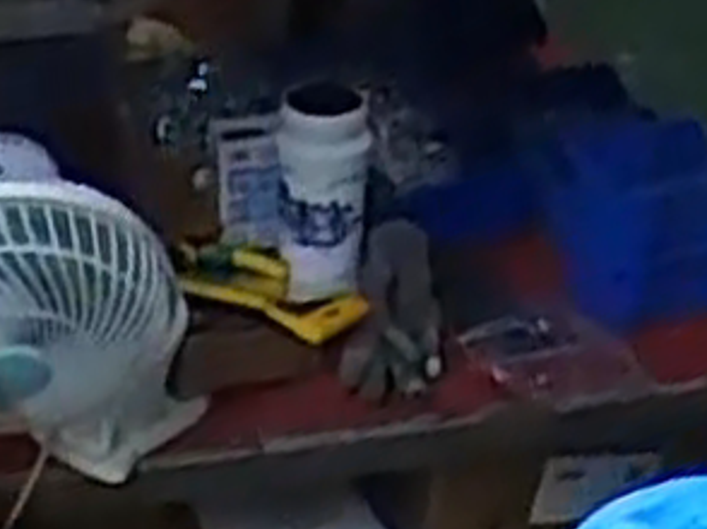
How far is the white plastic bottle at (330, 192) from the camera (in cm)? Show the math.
Edges: (323, 81), (323, 301)
Actual size ≈ 17.3 cm
Size in the image = 301 - 81 = 220 px
Focal length ≈ 1770 px
Depth = focal length * actual size / size in the image = 1770 * 17.3 / 220 = 139.2 cm
